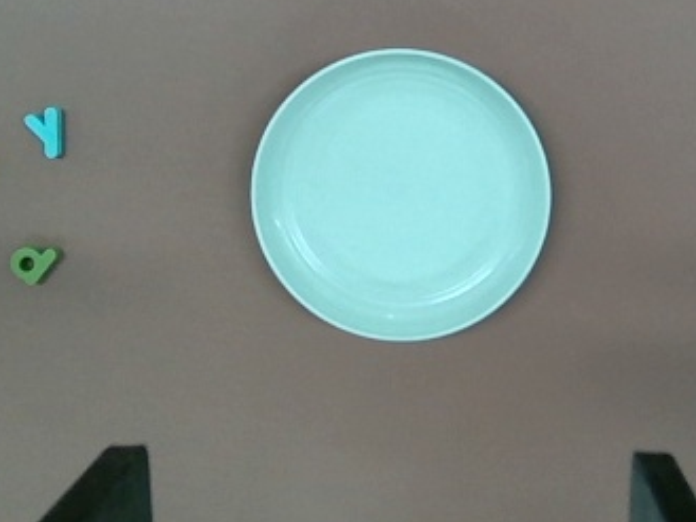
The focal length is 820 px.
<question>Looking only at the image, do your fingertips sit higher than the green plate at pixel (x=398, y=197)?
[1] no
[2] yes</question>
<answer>[1] no</answer>
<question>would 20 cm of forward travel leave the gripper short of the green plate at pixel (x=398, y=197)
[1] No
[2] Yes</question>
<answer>[2] Yes</answer>
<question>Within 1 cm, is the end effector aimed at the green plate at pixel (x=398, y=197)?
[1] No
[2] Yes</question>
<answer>[1] No</answer>
